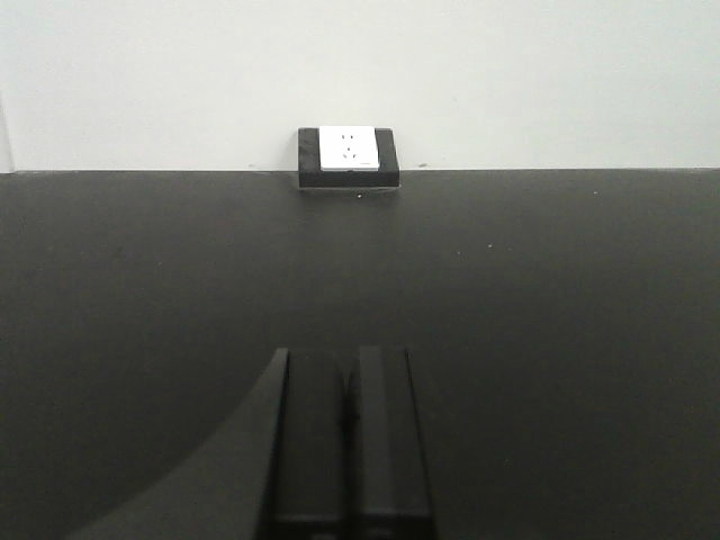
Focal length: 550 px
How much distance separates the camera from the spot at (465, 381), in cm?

40.0 cm.

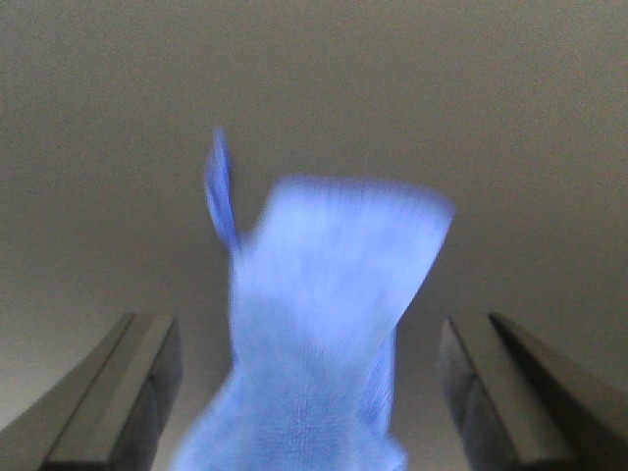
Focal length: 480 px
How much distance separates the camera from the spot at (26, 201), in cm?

25.5 cm.

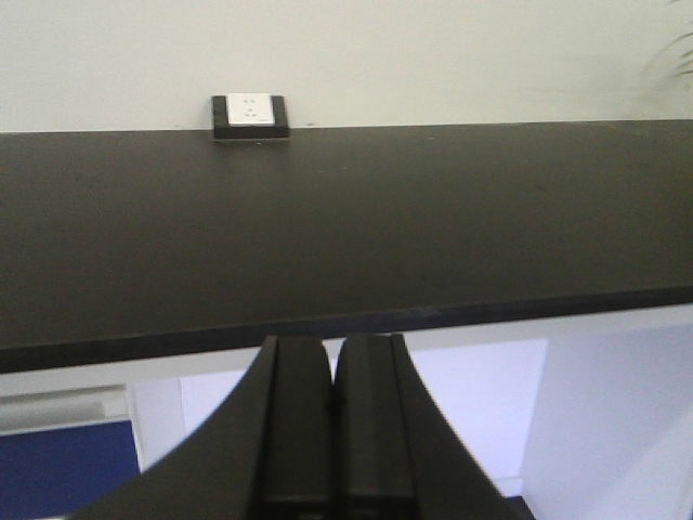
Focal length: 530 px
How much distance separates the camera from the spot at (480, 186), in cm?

80.0 cm.

